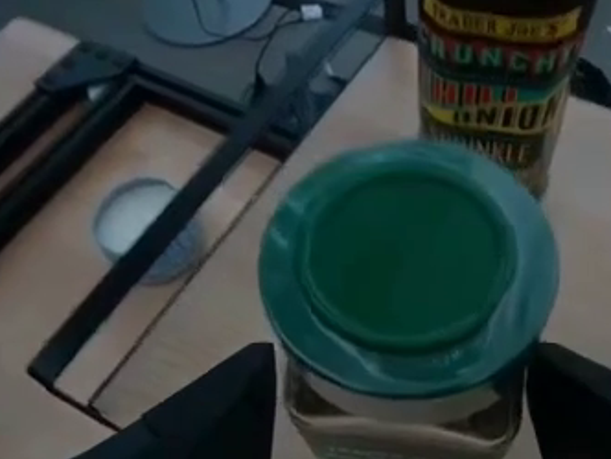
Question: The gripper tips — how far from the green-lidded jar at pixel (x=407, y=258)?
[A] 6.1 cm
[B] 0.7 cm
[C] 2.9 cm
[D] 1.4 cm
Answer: [C] 2.9 cm

